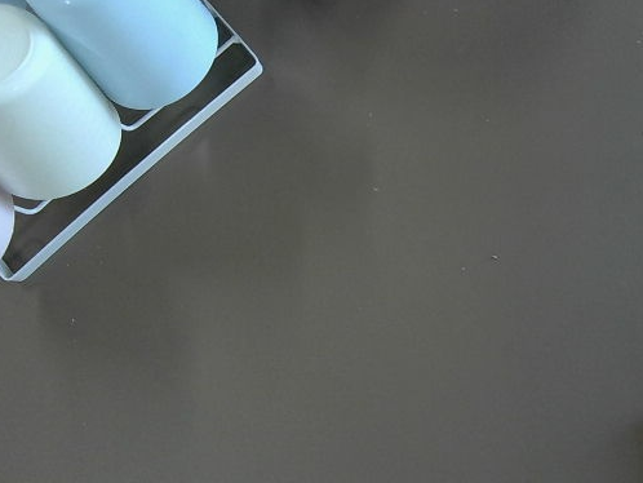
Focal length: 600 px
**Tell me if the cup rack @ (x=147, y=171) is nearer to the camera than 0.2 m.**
No.

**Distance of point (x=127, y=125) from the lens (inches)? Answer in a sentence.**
The range from the camera to point (x=127, y=125) is 16.8 in.

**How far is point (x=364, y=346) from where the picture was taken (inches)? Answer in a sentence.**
The camera is separated from point (x=364, y=346) by 15.5 in.

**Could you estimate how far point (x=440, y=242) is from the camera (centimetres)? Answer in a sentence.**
Along the camera's viewing axis, point (x=440, y=242) is 39.4 cm out.

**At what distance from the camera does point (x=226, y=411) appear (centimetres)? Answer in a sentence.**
The depth of point (x=226, y=411) is 40.2 cm.

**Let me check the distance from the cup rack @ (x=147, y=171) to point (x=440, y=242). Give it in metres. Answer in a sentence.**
The distance separating the cup rack @ (x=147, y=171) and point (x=440, y=242) is roughly 0.208 m.

